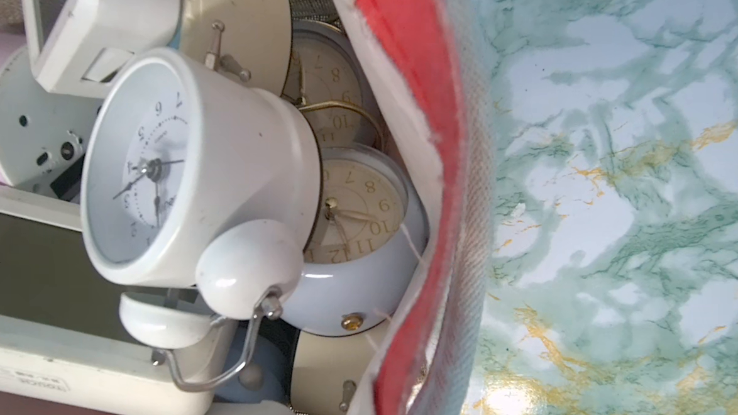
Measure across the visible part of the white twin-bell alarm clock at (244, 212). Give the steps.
Real span ≈ 9.8 cm
Edge pixels: (168, 366), (297, 109)
Span in pixels = sqrt((297 - 168)^2 + (366 - 109)^2) = 288 px
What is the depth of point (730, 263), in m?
0.273
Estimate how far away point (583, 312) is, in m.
0.290
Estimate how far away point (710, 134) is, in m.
0.268
